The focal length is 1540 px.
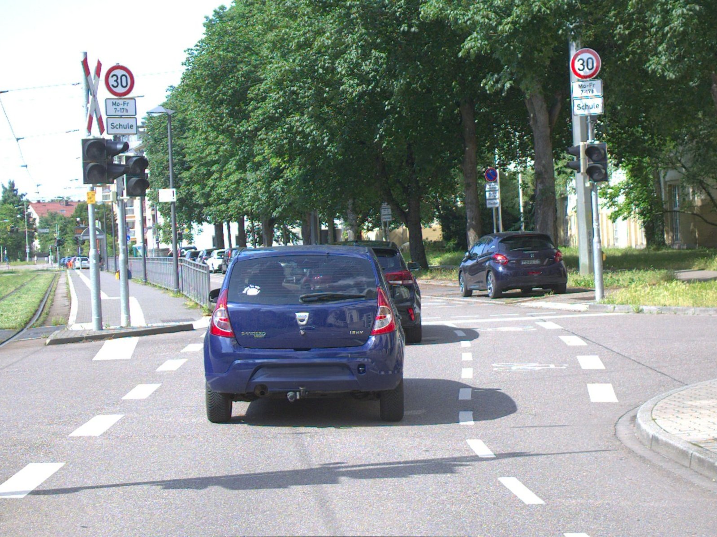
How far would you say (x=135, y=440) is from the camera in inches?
478

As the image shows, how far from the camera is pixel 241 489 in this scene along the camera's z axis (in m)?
9.79

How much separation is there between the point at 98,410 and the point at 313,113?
120 ft

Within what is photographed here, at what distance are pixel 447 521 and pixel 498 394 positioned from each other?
22.4ft

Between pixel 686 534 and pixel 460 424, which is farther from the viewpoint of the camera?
pixel 460 424

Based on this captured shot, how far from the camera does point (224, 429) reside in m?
12.8

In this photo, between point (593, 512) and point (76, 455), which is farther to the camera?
point (76, 455)

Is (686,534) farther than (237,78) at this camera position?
No

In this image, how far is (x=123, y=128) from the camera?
27.7 meters

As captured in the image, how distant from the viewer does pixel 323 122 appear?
1902 inches

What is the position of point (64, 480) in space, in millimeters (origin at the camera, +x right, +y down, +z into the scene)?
(-1904, 1370, 9924)

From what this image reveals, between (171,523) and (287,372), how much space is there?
13.6 feet

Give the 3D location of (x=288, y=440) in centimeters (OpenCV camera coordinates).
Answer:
(-55, 135, 1208)

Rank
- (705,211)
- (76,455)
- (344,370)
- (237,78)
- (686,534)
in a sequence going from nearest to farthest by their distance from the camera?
(686,534) < (76,455) < (344,370) < (237,78) < (705,211)

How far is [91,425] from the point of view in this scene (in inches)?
524

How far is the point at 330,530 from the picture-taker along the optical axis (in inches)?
330

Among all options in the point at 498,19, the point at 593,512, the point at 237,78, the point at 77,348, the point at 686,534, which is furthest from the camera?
the point at 237,78

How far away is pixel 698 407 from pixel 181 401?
5.07m

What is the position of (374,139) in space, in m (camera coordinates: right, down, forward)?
(0.59, -4.73, 56.91)

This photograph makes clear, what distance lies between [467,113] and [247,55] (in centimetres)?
849

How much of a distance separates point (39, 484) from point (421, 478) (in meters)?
2.50

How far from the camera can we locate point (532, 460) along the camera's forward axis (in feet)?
36.1

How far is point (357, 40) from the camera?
41.0m
